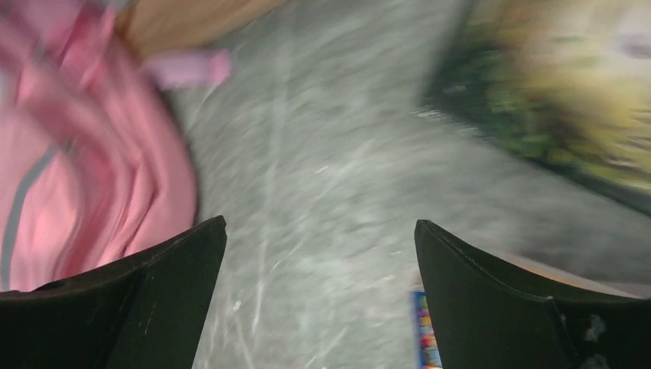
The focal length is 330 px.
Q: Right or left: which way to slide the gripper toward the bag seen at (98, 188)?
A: The bag seen at (98, 188)? left.
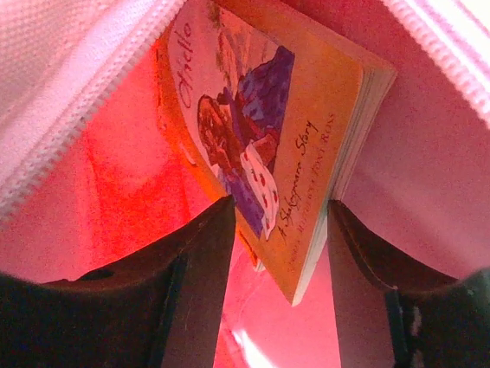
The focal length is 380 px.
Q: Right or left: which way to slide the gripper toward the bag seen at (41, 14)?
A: The bag seen at (41, 14)? left.
